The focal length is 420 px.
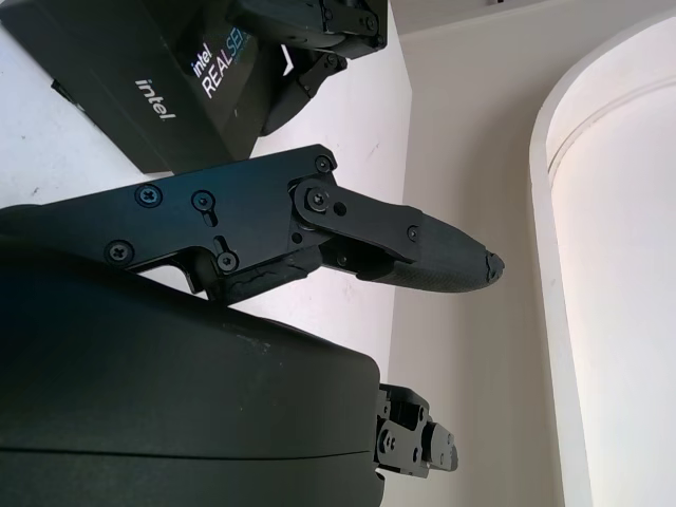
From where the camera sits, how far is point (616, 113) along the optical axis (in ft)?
2.535

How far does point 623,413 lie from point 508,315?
20.0 centimetres

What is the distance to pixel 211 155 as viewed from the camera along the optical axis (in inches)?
8.78

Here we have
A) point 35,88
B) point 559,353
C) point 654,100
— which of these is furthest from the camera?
point 654,100

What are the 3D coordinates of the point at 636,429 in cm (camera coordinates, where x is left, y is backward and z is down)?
(-38.1, -54.1, 23.0)

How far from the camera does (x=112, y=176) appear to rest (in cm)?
21.6

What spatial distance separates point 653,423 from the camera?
0.539m

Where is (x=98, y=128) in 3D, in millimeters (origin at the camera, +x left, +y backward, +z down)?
(125, -208, -64)

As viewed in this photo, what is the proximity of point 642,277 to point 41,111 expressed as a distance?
2.429 ft

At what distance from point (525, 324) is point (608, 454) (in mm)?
201

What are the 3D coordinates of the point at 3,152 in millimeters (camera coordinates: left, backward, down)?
(139, -167, -41)

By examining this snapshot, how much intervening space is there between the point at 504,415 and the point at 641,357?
0.677 ft

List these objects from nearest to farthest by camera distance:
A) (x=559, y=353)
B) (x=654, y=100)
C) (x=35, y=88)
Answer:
(x=35, y=88) → (x=559, y=353) → (x=654, y=100)

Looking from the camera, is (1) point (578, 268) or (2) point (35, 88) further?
(1) point (578, 268)

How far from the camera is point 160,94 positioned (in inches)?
7.41

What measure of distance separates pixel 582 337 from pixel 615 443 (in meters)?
0.144

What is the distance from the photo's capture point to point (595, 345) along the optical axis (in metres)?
0.603

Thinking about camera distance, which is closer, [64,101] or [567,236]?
[64,101]

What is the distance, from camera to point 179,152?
221 mm

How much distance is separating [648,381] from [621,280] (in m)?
0.152

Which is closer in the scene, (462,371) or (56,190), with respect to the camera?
(56,190)

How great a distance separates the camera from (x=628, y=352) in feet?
1.917

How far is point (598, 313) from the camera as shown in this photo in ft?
2.039
